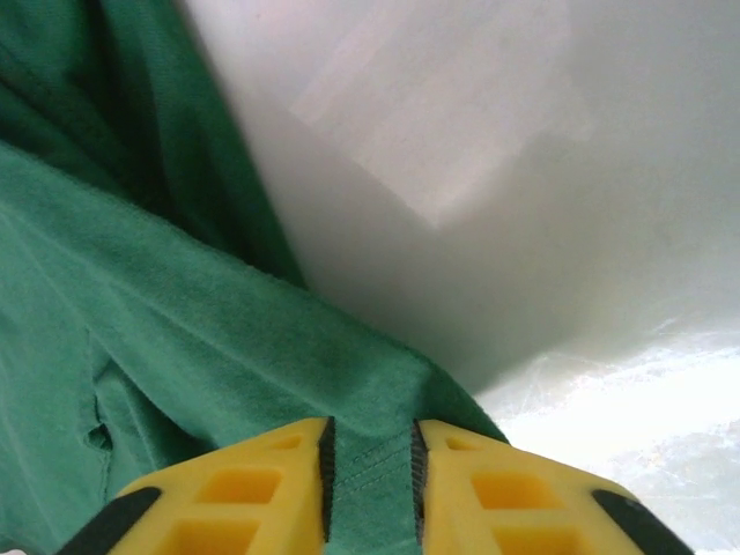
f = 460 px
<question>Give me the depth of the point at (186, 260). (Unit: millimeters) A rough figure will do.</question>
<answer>90 millimeters</answer>
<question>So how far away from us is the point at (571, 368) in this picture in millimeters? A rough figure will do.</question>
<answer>95 millimeters</answer>
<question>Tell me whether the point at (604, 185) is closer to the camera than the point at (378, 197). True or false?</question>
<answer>true</answer>
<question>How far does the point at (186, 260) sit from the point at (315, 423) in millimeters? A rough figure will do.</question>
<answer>41 millimeters</answer>
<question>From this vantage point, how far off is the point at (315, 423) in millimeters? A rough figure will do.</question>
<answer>85 millimeters</answer>
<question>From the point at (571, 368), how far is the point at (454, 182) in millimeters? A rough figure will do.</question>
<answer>46 millimeters</answer>
